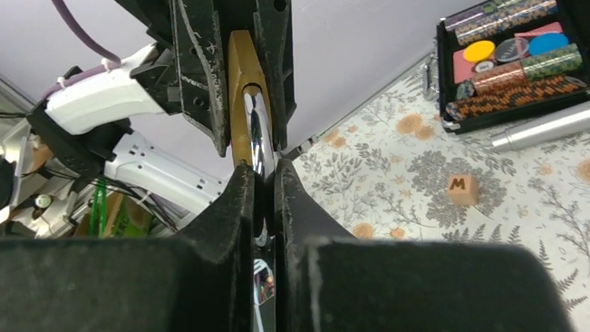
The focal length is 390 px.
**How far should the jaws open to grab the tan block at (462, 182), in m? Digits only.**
0.037

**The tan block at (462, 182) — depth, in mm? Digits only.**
514

